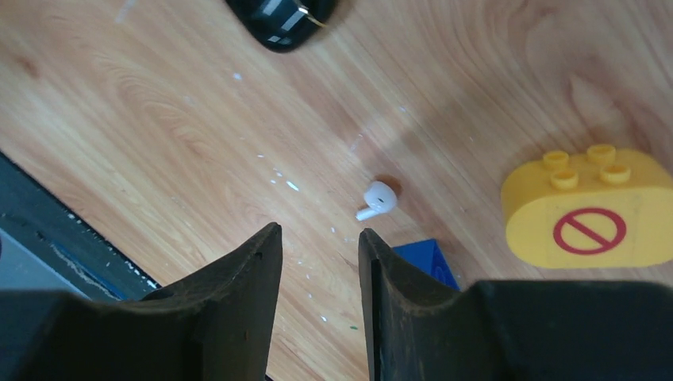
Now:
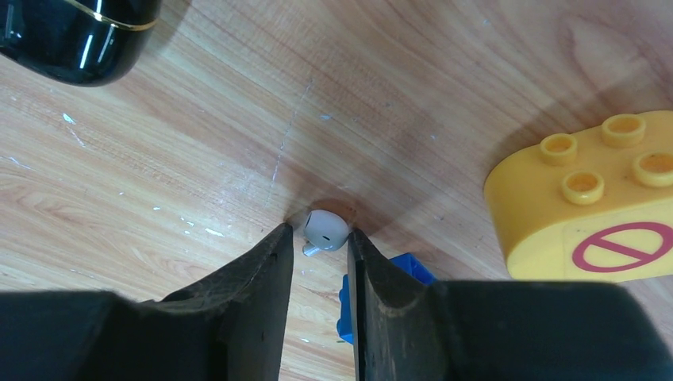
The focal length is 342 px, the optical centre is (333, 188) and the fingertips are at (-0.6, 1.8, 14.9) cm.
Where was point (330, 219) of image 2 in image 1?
[385, 189]
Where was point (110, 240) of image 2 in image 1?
[214, 176]
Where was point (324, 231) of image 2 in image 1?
[380, 196]
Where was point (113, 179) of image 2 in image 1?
[242, 126]
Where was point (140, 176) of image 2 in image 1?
[261, 127]
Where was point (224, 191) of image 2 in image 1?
[314, 152]
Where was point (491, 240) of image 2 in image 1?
[499, 240]
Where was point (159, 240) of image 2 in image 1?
[249, 184]
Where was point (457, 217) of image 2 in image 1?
[477, 212]
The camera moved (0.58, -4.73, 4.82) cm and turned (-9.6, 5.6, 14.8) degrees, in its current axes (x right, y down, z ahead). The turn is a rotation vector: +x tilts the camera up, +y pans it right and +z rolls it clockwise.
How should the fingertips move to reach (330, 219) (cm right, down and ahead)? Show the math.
In image 1: (385, 189)
Lens distortion: small
Corrected for the turn = (385, 189) rotated by (9.6, -5.6, -14.8) degrees = (343, 123)
Parallax in y = 123 - 219 = -96 px
Pixels from centre = 123 - 188 = -65 px
Depth = (focal length * move down - pixels from centre * move ahead) / parallax = (342 * (-4.73) - (-65) * 4.82) / (-96) = (-1617.66 - (-313.3)) / (-96) = -1304.36 / (-96) = 13.6 cm
Right of the camera = (x - centre x) * depth / focal length = (330 - 333) * 13.6 / 342 = -0.1 cm
Down from the camera = (y - centre y) * depth / focal length = (219 - 188) * 13.6 / 342 = 1.2 cm
From the fingertips = (right, down, depth) - fingertips = (-0.1, 1.2, 13.6) - (-0.6, 1.8, 14.9) = (0.5, -0.6, -1.3) cm
Is that point where the fingertips would close? maybe
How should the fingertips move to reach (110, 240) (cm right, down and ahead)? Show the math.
In image 1: (214, 176)
Lens distortion: small
Corrected for the turn = (214, 176) rotated by (9.6, -5.6, -14.8) degrees = (167, 154)
Parallax in y = 154 - 240 = -86 px
Pixels from centre = 154 - 188 = -34 px
Depth = (focal length * move down - pixels from centre * move ahead) / parallax = (342 * (-4.73) - (-34) * 4.82) / (-86) = (-1617.66 - (-163.88)) / (-86) = -1453.78 / (-86) = 16.9 cm
Right of the camera = (x - centre x) * depth / focal length = (110 - 333) * 16.9 / 342 = -11.0 cm
Down from the camera = (y - centre y) * depth / focal length = (240 - 188) * 16.9 / 342 = 2.6 cm
From the fingertips = (right, down, depth) - fingertips = (-11.0, 2.6, 16.9) - (-0.6, 1.8, 14.9) = (-10.4, 0.8, 2.0) cm
Is that point where the fingertips would close? no
